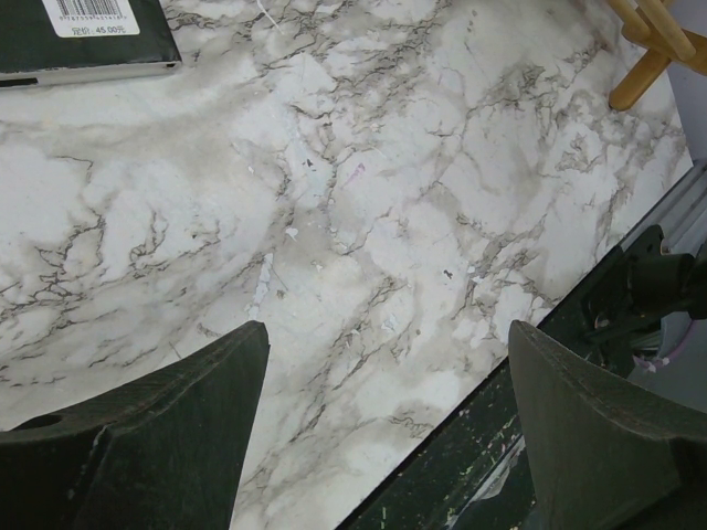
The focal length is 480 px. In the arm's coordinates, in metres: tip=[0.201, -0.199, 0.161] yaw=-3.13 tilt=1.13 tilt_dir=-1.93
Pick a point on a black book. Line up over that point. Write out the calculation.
Black book: pixel (13, 43)
Going straight down, the gripper lands at: (229, 333)
Gap right in the picture ≈ -0.103 m
Gap up in the picture ≈ 0.121 m
Picture right, in the arm's axes = (cos(yaw), sin(yaw)) = (cos(-3.13), sin(-3.13)) = (-1.000, -0.012)
Picture up, in the arm's axes = (-sin(yaw), cos(yaw)) = (0.012, -1.000)
Move = gap right × picture right + gap up × picture up = -0.103 × (-1.000, -0.012) + 0.121 × (0.012, -1.000) = (0.104, -0.120) m
New position = tip + move = (0.201, -0.199) + (0.104, -0.120) = (0.305, -0.319) m
Length of the move = √(0.104² + (-0.120)²) = 0.159 m
Lined up to begin with (within 0.02 m)? 0.159 ≥ 0.02, so no
